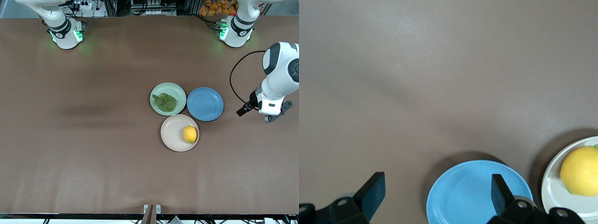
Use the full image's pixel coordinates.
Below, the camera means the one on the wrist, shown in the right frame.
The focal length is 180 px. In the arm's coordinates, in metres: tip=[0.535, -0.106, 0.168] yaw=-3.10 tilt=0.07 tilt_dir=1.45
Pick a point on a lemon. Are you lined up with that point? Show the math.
Lemon: at (581, 170)
Spot straight below the gripper: (445, 133)
Offset right in the image ~ 0.215 m
Offset up in the image ~ -0.050 m
Image right, in the arm's axes = (cos(yaw), sin(yaw)) = (cos(-3.10), sin(-3.10)) = (-0.999, -0.042)
Image up, in the arm's axes = (-sin(yaw), cos(yaw)) = (0.042, -0.999)
Move = offset right * image right + offset up * image up = 0.215 * (-0.999, -0.042) + (-0.050) * (0.042, -0.999) = (-0.217, 0.041) m
Goal = tip + move = (0.535, -0.106) + (-0.217, 0.041) = (0.318, -0.065) m
Distance to move = sqrt((-0.217)**2 + 0.041**2) = 0.221 m
Lined up (within 0.02 m)? 0.221 >= 0.02, so no
